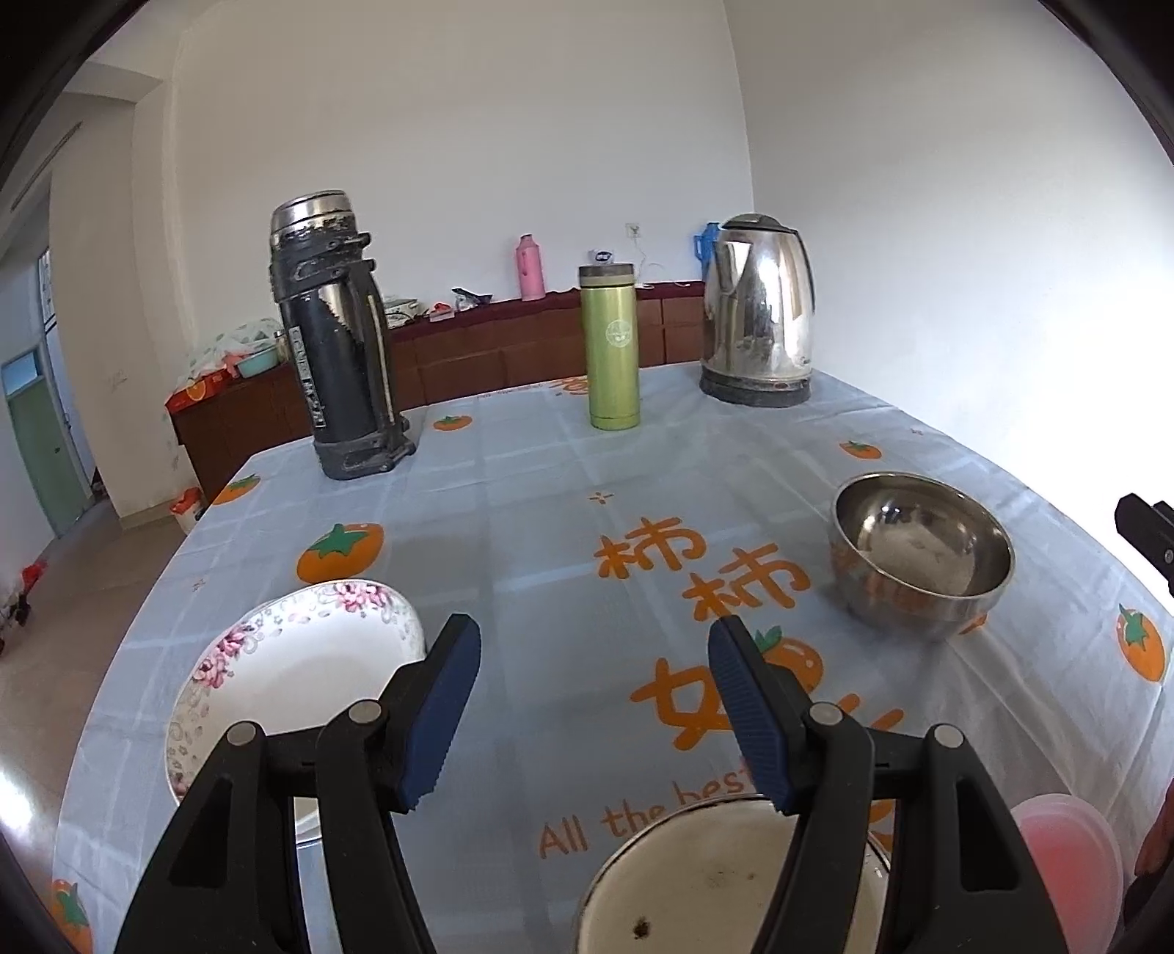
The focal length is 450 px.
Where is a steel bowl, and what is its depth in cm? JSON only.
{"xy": [923, 561], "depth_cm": 22.4}
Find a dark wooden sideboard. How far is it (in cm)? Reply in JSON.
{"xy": [499, 346], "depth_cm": 204.8}
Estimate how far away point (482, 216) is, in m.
2.004
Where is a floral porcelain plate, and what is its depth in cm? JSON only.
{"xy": [323, 647], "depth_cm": 23.8}
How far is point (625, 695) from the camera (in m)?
0.219
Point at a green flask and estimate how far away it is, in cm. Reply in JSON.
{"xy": [609, 286], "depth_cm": 42.9}
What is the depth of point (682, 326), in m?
2.142
